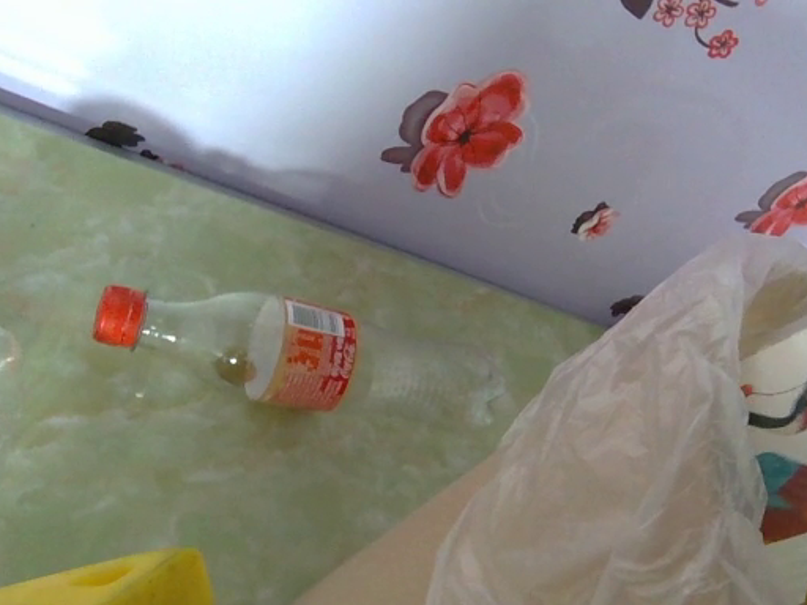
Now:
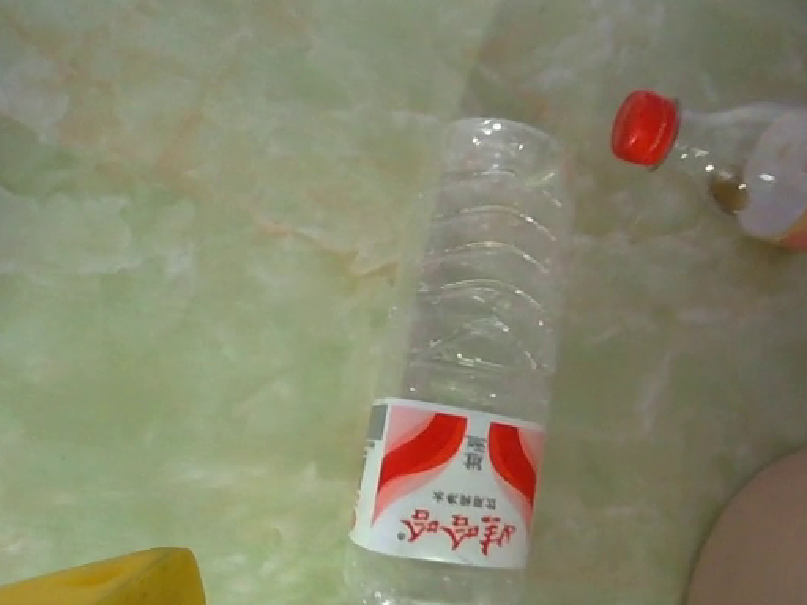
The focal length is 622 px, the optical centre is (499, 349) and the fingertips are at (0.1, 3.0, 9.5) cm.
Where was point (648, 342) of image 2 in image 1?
[150, 506]
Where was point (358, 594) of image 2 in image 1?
out of view
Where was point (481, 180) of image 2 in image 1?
out of view
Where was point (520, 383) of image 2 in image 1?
out of view
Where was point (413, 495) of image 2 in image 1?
out of view
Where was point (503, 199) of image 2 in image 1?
out of view
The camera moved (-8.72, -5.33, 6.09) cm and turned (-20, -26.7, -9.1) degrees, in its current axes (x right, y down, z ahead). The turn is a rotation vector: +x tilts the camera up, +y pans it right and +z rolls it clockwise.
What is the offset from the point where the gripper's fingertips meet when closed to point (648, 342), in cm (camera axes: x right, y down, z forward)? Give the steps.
Same point in image 1: (150, 506)
Lens distortion: small
Corrected for the turn = (150, 506) rotated by (20, 26.7, 9.1) degrees = (473, 249)
Parallax in x = 473 − 648 = -175 px
Pixels from centre = 473 − 499 = -26 px
Depth = (focal length × move right − pixels from centre × move ahead) ÷ parallax = (622 × (-8.72) − (-26) × 6.09) ÷ (-175) = (-5423.84 − (-158.34)) ÷ (-175) = -5265.5 ÷ (-175) = 30.1 cm
Right of the camera = (x − centre x) × depth ÷ focal length = (648 − 499) × 30.1 ÷ 622 = 7.2 cm
Down from the camera = (y − centre y) × depth ÷ focal length = (342 − 349) × 30.1 ÷ 622 = -0.3 cm
From the fingertips = (right, down, depth) − fingertips = (7.2, -0.3, 30.1) − (0.1, 3.0, 9.5) = (7.1, -3.3, 20.6) cm
Between the fingers? no
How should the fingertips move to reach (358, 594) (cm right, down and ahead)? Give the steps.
Same point in image 1: out of view, so can't triangulate
Depth ≈ 19.8 cm
Right of the camera = (x − centre x) × depth ÷ focal length = (358 − 499) × 19.8 ÷ 622 = -4.5 cm
Down from the camera = (y − centre y) × depth ÷ focal length = (594 − 349) × 19.8 ÷ 622 = 7.8 cm
From the fingertips = (right, down, depth) − fingertips = (-4.5, 7.8, 19.8) − (0.1, 3.0, 9.5) = (-4.6, 4.8, 10.3) cm
Between the fingers? no
